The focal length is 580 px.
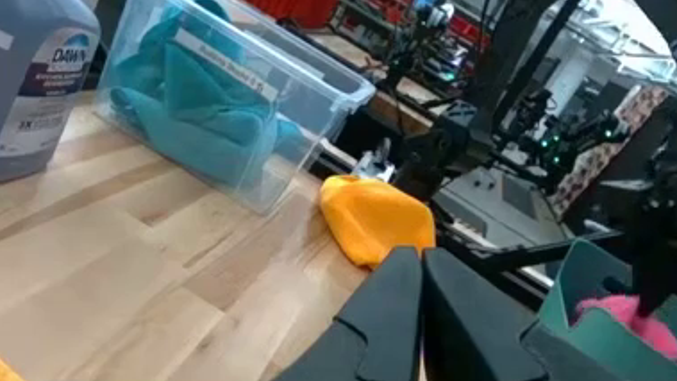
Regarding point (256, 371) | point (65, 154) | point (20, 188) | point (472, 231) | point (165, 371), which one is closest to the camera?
point (165, 371)

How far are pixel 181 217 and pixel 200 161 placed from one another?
3.99 inches

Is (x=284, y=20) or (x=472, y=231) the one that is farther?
(x=284, y=20)

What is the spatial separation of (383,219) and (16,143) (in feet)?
1.166

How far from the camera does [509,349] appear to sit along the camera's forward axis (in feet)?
0.219

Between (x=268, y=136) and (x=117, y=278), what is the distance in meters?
0.221

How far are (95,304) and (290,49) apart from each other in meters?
0.431

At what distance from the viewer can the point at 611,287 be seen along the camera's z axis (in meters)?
0.670

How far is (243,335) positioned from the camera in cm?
40.7

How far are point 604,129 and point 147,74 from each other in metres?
1.580

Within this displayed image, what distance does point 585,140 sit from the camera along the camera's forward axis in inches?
71.64

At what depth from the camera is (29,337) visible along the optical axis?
0.315 metres

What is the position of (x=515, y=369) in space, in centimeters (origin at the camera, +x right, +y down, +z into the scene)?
(1.9, 2.0, 6.3)

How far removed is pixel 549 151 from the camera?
192.0cm

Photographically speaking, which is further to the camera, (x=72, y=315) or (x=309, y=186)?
(x=309, y=186)

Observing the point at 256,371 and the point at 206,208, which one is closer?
the point at 256,371

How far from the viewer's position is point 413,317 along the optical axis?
75 mm

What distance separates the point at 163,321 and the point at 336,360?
33.9 centimetres

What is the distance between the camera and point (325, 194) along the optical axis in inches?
26.07

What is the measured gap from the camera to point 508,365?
63mm

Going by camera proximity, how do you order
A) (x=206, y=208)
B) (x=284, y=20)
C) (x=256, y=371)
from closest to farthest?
(x=256, y=371)
(x=206, y=208)
(x=284, y=20)

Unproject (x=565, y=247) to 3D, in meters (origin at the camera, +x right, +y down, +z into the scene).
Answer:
(0.295, 0.074, 0.734)

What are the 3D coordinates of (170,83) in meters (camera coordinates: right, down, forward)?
(-0.161, -0.104, 0.568)
